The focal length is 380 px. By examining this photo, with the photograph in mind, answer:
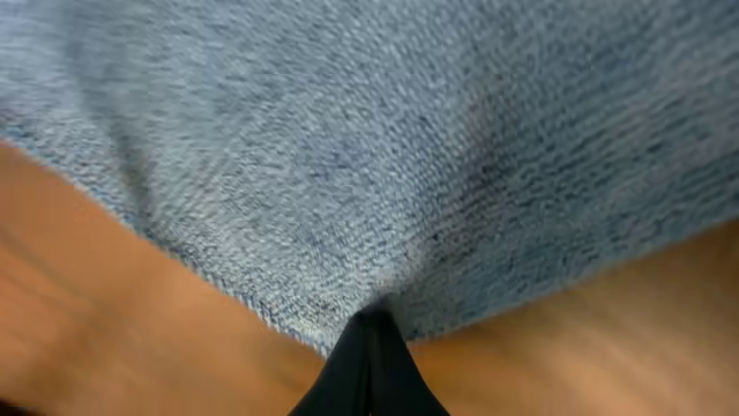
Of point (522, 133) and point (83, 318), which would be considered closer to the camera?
point (522, 133)

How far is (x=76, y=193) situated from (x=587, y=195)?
0.398ft

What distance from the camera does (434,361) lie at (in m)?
0.102

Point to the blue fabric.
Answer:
[381,150]

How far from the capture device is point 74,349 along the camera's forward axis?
0.463 feet

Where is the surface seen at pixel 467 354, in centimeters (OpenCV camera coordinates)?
(2.7, 3.9, 9.9)

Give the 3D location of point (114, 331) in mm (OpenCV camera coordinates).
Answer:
(-86, 43, 127)

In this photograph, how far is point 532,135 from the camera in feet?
0.246

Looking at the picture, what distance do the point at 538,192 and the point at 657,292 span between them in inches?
1.24

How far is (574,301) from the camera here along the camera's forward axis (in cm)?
8.4

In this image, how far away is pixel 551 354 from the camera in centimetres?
9.3

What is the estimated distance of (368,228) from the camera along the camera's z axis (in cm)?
8.7

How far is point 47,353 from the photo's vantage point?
148 mm

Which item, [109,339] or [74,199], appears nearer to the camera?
[74,199]

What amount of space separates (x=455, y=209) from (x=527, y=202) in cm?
1.5

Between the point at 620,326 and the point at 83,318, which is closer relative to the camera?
the point at 620,326

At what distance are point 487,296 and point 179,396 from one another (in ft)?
0.426

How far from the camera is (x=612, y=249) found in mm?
79
